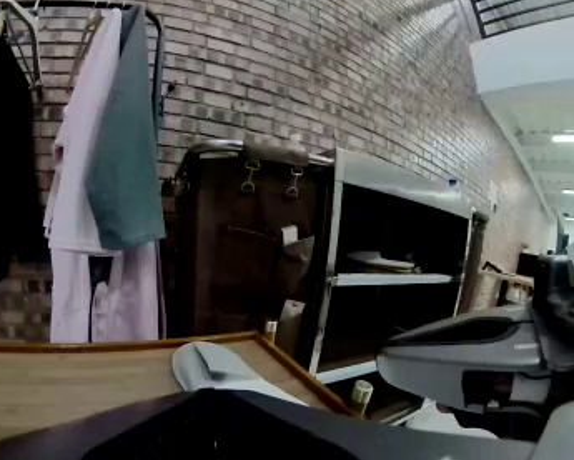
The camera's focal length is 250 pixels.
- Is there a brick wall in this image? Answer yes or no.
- Yes.
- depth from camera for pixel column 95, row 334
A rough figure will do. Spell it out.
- Four hundred twelve millimetres.
